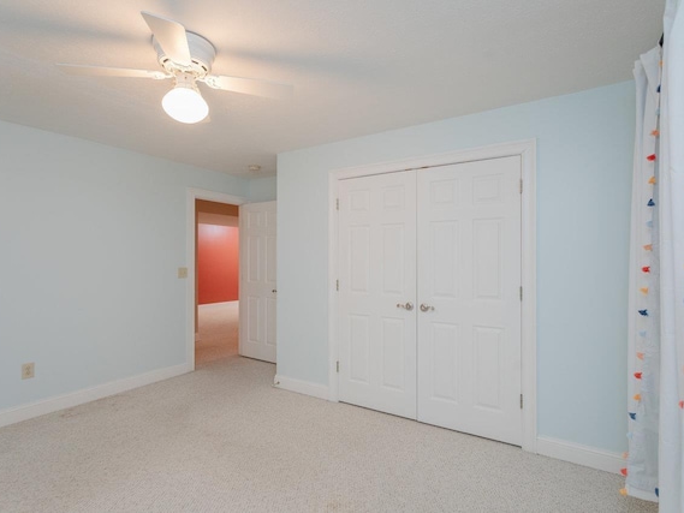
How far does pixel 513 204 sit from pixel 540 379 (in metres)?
1.23

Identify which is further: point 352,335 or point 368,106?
point 352,335

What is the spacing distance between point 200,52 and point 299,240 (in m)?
2.01

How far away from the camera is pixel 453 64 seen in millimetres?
1979

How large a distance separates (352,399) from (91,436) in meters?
2.03

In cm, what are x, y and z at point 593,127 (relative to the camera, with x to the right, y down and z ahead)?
(162, -83, 227)

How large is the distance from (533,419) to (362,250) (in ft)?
5.93

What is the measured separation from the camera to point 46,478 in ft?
7.06

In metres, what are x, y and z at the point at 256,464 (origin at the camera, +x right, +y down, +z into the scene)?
(-0.55, 1.33, 2.29)

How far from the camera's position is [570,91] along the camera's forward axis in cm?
230

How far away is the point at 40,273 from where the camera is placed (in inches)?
120

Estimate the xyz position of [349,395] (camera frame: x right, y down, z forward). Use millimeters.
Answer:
(68, 1279, 3257)

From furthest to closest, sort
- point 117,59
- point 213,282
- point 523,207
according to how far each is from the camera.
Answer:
point 213,282
point 523,207
point 117,59

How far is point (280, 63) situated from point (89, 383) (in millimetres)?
3321

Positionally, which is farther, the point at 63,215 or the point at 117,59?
the point at 63,215

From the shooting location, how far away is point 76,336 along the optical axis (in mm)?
3275

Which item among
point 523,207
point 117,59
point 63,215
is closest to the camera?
point 117,59

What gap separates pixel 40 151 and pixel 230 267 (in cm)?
669

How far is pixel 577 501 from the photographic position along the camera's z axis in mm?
1920

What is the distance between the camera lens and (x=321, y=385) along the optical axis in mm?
3404

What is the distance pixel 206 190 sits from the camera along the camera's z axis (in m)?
4.38

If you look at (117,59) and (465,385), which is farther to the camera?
(465,385)

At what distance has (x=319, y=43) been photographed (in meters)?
1.80
